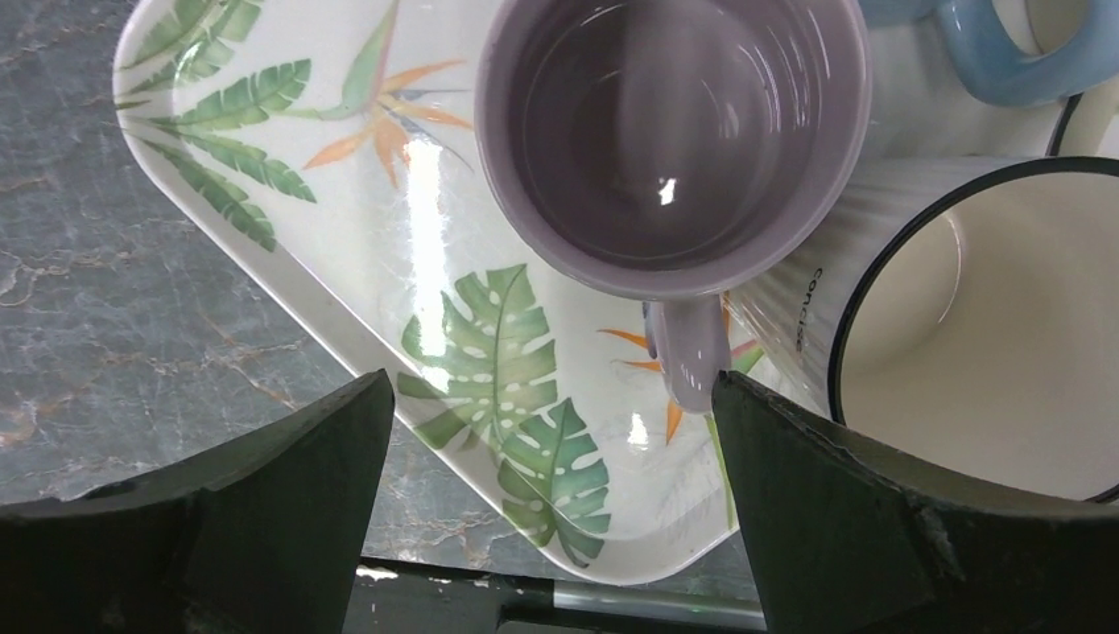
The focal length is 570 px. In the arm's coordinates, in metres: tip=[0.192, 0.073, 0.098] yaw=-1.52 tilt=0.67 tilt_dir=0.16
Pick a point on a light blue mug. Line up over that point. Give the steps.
Light blue mug: at (1012, 78)
Spot straight below the gripper: (572, 313)
Error right in the picture ≈ 0.131 m
Error up in the picture ≈ 0.080 m
Picture right, in the arm's axes = (cos(yaw), sin(yaw)) = (cos(-1.52), sin(-1.52)) = (0.051, -0.999)
Picture up, in the arm's axes = (-sin(yaw), cos(yaw)) = (0.999, 0.051)
Move = error right * picture right + error up * picture up = 0.131 * (0.051, -0.999) + 0.080 * (0.999, 0.051) = (0.087, -0.127) m
New position = tip + move = (0.192, 0.073) + (0.087, -0.127) = (0.279, -0.054) m
Distance to move = sqrt(0.087^2 + (-0.127)^2) = 0.154 m
Already lined up (within 0.02 m)? 0.154 >= 0.02, so no
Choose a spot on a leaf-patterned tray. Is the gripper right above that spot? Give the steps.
Leaf-patterned tray: at (297, 102)
Spot straight below the gripper: (572, 313)
Error right in the picture ≈ -0.110 m
Error up in the picture ≈ 0.084 m
Picture right, in the arm's axes = (cos(yaw), sin(yaw)) = (cos(-1.52), sin(-1.52)) = (0.051, -0.999)
Picture up, in the arm's axes = (-sin(yaw), cos(yaw)) = (0.999, 0.051)
Move = error right * picture right + error up * picture up = -0.110 * (0.051, -0.999) + 0.084 * (0.999, 0.051) = (0.078, 0.114) m
New position = tip + move = (0.192, 0.073) + (0.078, 0.114) = (0.270, 0.187) m
Distance to move = sqrt(0.078^2 + 0.114^2) = 0.138 m
Lined up (within 0.02 m)? 0.138 >= 0.02, so no
